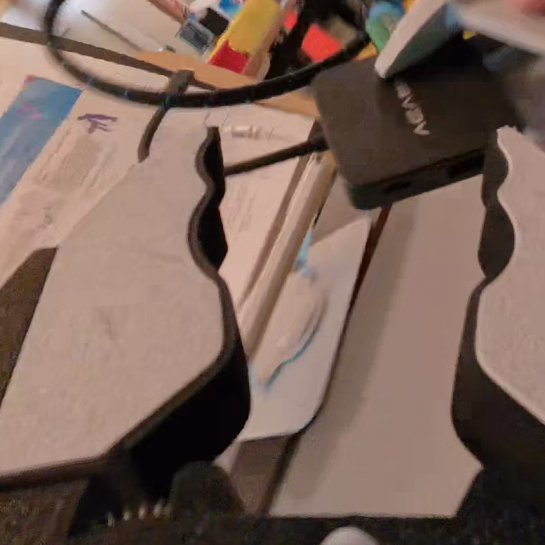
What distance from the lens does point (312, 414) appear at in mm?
499

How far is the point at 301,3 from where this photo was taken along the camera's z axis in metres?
2.176

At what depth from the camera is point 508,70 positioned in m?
0.204

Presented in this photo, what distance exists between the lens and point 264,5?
204.0 centimetres

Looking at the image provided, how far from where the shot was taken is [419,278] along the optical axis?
0.459 metres

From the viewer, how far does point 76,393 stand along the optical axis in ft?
0.246

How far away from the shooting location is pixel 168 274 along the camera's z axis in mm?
89

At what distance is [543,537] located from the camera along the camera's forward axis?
5.3 centimetres
